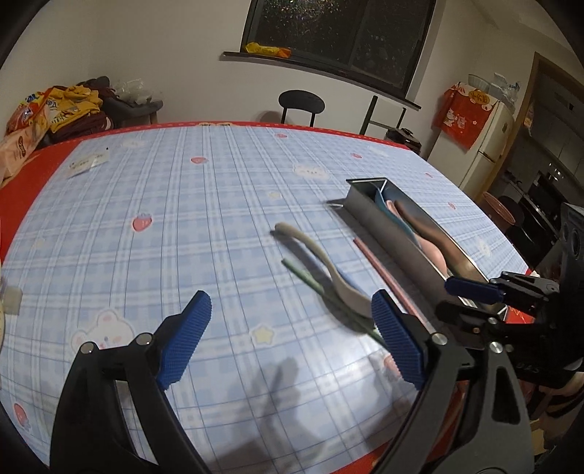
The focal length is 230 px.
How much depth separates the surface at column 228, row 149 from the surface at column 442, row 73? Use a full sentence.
Compared with the surface at column 228, row 149, the surface at column 442, row 73 is farther from the lens by 860 millimetres.
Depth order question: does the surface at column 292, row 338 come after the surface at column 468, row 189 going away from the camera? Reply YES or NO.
NO
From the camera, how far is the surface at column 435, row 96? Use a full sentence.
Seen from the camera, the surface at column 435, row 96 lies at a depth of 1408 millimetres.
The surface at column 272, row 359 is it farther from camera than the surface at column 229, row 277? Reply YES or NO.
NO
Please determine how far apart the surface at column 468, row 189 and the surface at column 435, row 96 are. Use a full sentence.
The distance separating the surface at column 468, row 189 and the surface at column 435, row 96 is roughly 876 millimetres.
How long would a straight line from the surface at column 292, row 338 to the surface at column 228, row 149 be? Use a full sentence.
Measured in 3D, the distance from the surface at column 292, row 338 to the surface at column 228, row 149 is 338 millimetres.
